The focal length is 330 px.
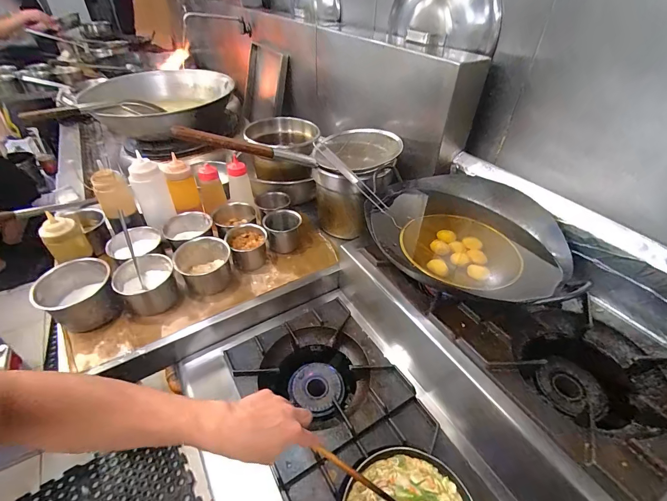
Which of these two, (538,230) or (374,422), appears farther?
(538,230)

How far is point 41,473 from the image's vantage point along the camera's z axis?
3.751 ft

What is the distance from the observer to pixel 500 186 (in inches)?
29.73

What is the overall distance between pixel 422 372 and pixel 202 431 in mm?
538

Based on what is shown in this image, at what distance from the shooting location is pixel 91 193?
107.4 centimetres

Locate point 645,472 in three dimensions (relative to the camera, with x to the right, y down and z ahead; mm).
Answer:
(400, 285, 428)

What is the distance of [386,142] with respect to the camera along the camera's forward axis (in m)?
0.911

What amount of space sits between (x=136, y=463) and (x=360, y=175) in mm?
1263

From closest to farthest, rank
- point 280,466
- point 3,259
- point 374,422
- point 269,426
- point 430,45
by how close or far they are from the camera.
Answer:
point 269,426, point 280,466, point 374,422, point 430,45, point 3,259

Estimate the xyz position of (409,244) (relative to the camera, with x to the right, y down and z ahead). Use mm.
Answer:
(187, -15, 824)

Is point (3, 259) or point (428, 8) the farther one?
point (3, 259)

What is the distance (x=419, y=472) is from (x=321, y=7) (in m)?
1.462

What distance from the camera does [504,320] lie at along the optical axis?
65.2 cm

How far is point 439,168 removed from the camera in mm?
854

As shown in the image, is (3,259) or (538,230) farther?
(3,259)

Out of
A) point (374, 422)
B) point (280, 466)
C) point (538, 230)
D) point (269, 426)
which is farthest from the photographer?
point (538, 230)

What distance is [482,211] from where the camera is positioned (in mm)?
774

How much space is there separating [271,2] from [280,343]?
1543mm

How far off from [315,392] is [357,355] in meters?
0.124

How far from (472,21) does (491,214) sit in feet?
1.541

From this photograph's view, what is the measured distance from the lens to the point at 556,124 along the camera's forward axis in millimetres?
733

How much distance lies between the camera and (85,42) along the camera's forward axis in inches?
71.49

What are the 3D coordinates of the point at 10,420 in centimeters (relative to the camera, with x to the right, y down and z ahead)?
(-30.1, 15.8, 31.0)
